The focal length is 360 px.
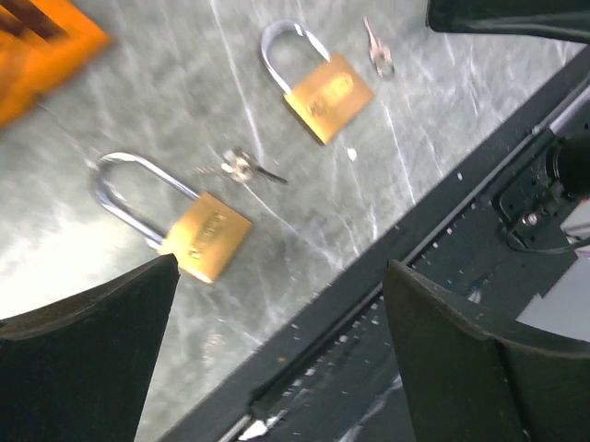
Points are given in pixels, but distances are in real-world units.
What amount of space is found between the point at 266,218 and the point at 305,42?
0.518ft

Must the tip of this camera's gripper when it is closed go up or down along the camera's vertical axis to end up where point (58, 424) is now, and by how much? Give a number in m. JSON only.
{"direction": "down", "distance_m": 0.026}

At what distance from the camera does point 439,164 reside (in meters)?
0.341

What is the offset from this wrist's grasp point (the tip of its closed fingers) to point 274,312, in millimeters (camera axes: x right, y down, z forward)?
(-10, 54, 139)

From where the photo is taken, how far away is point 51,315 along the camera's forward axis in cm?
8.4

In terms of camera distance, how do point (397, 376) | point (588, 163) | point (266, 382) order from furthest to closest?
point (588, 163) > point (397, 376) > point (266, 382)

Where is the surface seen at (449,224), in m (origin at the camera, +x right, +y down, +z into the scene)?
(0.147, 0.001, 0.341)

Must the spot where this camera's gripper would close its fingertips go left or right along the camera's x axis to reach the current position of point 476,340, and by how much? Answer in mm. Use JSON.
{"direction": "right", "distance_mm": 43}

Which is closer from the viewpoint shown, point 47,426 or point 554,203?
point 47,426

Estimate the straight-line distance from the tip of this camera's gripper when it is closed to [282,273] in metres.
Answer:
0.145

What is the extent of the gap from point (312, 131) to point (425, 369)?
0.228 m

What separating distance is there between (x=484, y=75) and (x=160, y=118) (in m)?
0.317

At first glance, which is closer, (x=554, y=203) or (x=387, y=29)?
(x=387, y=29)

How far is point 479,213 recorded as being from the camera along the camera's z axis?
348 millimetres

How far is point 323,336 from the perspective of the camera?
0.993 ft

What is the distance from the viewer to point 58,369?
0.246ft

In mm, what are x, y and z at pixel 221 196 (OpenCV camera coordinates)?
(-56, -21, 283)

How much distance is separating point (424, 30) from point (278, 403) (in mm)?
363

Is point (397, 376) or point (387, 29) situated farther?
point (387, 29)

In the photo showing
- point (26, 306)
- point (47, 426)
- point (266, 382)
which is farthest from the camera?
point (266, 382)

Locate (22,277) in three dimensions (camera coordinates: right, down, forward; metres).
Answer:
(-0.184, 0.037, 0.242)

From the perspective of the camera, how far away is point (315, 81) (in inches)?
11.58

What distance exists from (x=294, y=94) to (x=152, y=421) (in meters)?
0.270

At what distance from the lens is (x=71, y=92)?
0.848ft

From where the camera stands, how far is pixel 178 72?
0.920 feet

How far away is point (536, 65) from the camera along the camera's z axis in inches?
15.15

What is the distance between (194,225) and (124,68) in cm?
13.1
